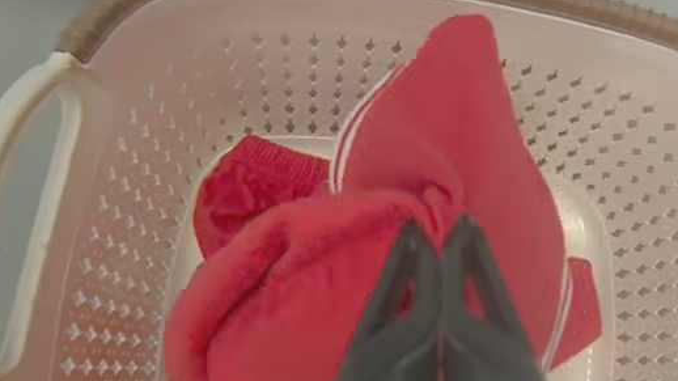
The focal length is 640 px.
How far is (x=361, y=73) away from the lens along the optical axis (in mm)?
330

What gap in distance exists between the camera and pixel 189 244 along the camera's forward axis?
0.367m

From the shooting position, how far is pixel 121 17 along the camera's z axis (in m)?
0.261

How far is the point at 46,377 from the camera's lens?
250 millimetres

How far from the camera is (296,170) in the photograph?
1.178 feet

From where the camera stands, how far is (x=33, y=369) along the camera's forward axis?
24.2cm
